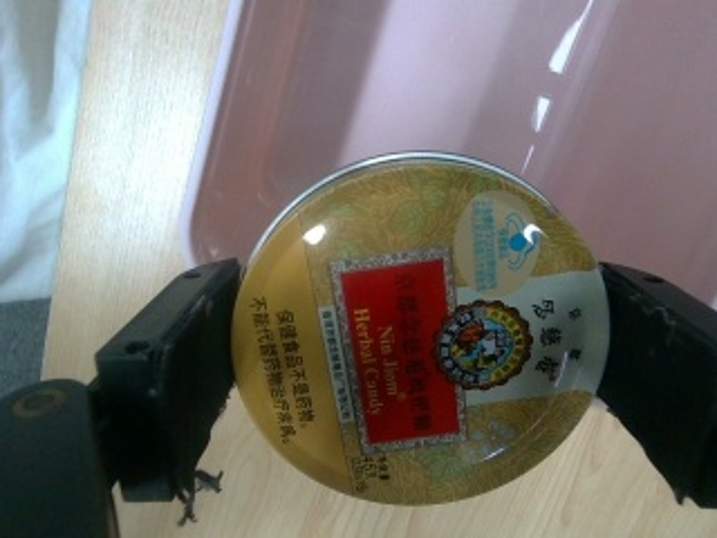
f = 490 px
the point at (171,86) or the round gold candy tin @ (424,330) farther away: The point at (171,86)
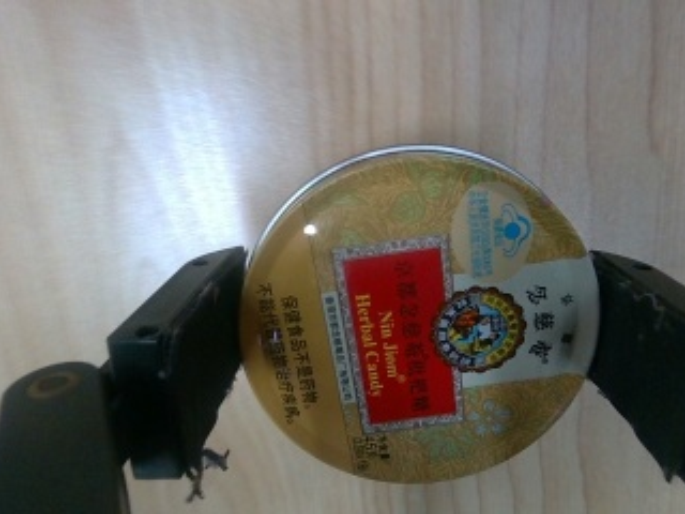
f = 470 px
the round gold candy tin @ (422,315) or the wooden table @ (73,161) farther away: The wooden table
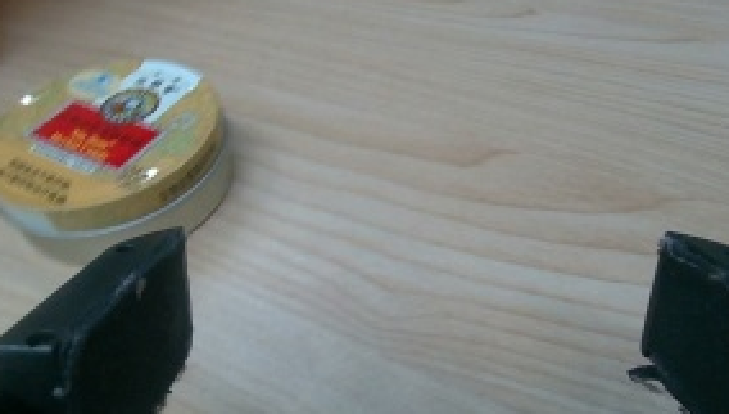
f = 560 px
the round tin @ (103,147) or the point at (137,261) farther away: The round tin @ (103,147)
